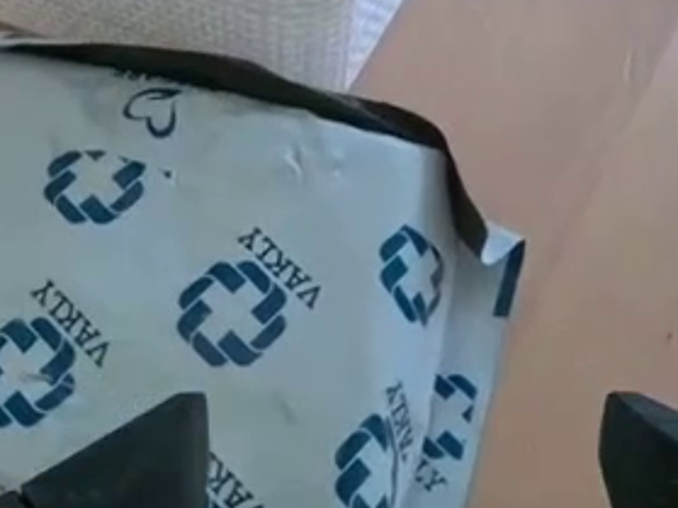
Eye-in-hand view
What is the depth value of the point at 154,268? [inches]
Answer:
7.1 inches
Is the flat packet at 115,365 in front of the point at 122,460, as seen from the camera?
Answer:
no
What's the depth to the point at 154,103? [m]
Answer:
0.201 metres
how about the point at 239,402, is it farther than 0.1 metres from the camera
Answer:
yes
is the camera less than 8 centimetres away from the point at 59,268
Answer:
no
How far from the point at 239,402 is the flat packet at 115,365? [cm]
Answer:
2.9 centimetres
